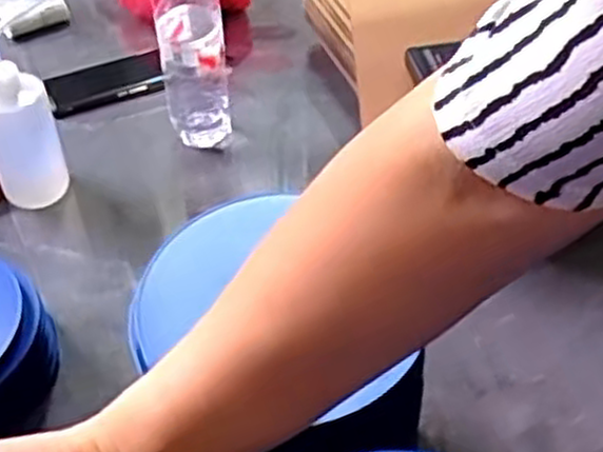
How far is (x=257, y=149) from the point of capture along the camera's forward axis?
97.8 centimetres

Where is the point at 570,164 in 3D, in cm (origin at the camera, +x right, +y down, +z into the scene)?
(8.9, -2.0, 27.2)

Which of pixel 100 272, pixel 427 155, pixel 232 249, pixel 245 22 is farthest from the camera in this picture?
pixel 245 22

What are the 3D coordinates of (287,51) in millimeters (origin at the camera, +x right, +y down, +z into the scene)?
(-20, -241, 1117)

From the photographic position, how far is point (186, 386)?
1.197 ft

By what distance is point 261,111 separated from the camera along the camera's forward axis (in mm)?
1010

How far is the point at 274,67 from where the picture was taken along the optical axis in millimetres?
1093

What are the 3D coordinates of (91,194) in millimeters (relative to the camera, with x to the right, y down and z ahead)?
(-237, -36, 921)

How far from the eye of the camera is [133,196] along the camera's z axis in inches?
36.37

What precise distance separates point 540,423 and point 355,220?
0.452 metres

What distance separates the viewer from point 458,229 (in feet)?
1.003

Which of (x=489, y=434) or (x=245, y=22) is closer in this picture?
(x=489, y=434)

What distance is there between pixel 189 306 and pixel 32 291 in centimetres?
26.0

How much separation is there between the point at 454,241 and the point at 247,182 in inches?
26.22

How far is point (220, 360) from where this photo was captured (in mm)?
356

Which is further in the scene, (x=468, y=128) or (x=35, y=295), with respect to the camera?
(x=35, y=295)

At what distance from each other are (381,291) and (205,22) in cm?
64.0

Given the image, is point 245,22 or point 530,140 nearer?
point 530,140

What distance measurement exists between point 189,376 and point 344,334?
7.8 centimetres

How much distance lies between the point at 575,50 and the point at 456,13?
2.488 feet

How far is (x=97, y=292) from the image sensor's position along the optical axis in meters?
0.796

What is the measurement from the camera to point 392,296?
0.323 m

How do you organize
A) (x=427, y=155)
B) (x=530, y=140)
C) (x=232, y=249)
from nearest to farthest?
(x=530, y=140), (x=427, y=155), (x=232, y=249)
